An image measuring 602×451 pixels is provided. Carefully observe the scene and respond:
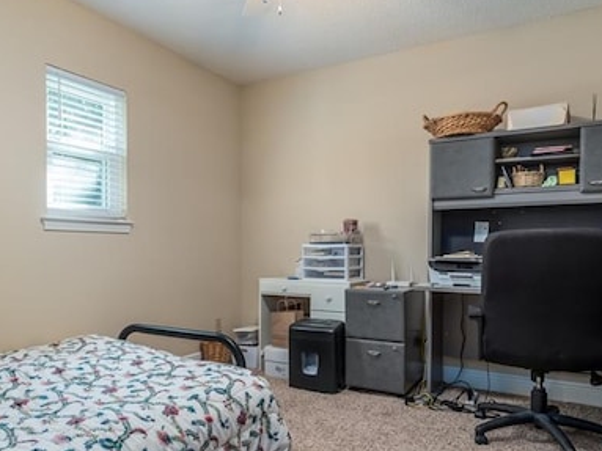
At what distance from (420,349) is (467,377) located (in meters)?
0.40

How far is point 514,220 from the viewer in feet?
11.4

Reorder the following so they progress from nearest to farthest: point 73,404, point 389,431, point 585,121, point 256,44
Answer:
1. point 73,404
2. point 389,431
3. point 585,121
4. point 256,44

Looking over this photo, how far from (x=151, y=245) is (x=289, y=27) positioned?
179 centimetres

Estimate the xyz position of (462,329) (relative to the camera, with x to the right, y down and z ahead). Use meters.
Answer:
(1.15, 0.75, 3.60)

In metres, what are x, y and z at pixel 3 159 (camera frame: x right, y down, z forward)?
(-1.62, -0.36, 2.54)

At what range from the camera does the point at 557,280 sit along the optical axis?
2313 mm

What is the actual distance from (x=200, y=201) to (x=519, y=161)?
231 cm

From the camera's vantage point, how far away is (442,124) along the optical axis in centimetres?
335

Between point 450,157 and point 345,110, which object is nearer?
point 450,157

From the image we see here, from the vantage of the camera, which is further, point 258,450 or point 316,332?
point 316,332

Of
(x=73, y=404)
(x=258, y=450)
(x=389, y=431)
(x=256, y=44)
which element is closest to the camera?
(x=73, y=404)

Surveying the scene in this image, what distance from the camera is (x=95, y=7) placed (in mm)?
3044

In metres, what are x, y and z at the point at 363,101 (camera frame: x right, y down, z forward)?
(0.48, -0.97, 4.01)

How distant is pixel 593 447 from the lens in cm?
244

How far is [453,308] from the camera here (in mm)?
3632

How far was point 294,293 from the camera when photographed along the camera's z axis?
144 inches

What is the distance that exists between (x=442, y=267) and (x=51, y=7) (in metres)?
2.86

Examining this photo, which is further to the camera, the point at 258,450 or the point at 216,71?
the point at 216,71

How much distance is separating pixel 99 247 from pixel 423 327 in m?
2.31

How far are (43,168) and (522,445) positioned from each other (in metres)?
2.95

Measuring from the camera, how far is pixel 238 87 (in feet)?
14.9

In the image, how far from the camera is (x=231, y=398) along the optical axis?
6.36 ft
